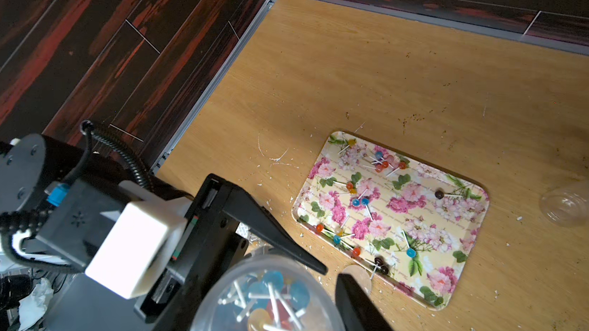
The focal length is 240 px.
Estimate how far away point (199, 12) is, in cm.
69.5
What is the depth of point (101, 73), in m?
0.580
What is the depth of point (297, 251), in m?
0.154
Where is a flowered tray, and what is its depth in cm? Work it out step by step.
Location: (409, 214)
Endpoints: (365, 268), (411, 158)
Apparent span = √((411 - 365)² + (268 - 158)²) = 119 px
Physical span ≈ 21.5 cm
Distance from the camera = focal length × physical span / apparent span = 240 × 21.5 / 119 = 43.4 cm
